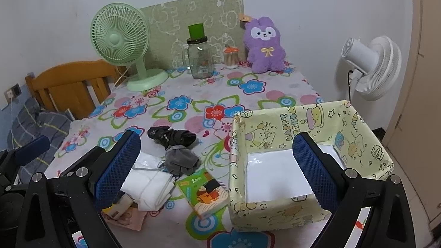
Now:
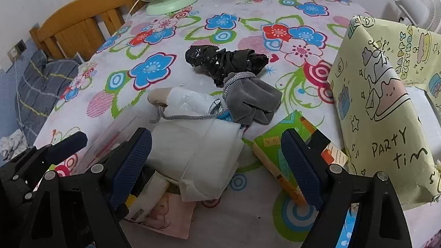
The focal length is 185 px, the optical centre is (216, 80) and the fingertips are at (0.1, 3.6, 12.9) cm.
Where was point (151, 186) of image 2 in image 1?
[122, 200]
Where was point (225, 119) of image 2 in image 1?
[165, 171]
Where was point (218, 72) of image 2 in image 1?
[167, 143]
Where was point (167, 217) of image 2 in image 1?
[130, 219]
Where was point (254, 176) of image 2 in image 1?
[178, 202]
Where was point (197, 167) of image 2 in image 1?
[146, 193]
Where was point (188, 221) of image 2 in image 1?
[141, 222]
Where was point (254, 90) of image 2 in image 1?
[179, 156]
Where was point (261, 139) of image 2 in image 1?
[179, 182]
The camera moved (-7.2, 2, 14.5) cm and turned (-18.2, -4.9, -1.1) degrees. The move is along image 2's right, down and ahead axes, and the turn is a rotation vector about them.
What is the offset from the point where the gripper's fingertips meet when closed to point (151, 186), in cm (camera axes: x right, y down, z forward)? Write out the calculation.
In image 1: (122, 200)
Lens distortion: too large to triangulate
Estimated depth ≈ 11.9 cm
Right of the camera ≈ -5.0 cm
Down from the camera ≈ 8.1 cm
From the fingertips = (right, down, depth) - fingertips = (-5.0, 8.1, 11.9) - (0.1, 3.6, 12.9) = (-5.1, 4.5, -1.0) cm
Between the fingers? no
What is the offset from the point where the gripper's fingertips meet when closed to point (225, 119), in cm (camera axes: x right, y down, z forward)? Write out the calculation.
In image 1: (165, 171)
Lens distortion: too large to triangulate
Estimated depth ≈ 17.8 cm
Right of the camera = (x - centre x) * depth / focal length = (225 - 216) * 17.8 / 185 = 0.9 cm
Down from the camera = (y - centre y) * depth / focal length = (119 - 80) * 17.8 / 185 = 3.8 cm
From the fingertips = (right, down, depth) - fingertips = (0.9, 3.8, 17.8) - (0.1, 3.6, 12.9) = (0.8, 0.2, 4.9) cm
Between the fingers? no
